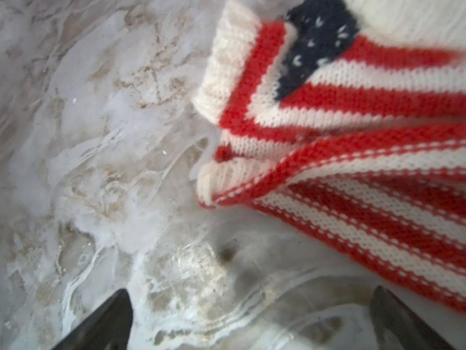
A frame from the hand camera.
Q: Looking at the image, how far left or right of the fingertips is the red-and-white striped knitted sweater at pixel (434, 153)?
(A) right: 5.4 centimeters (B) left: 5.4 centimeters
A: (A)
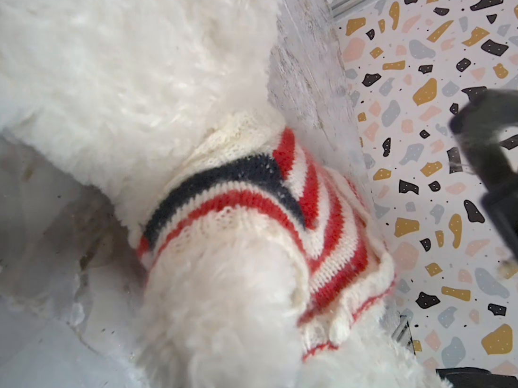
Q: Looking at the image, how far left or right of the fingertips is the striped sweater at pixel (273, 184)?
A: right: 1.6 centimeters
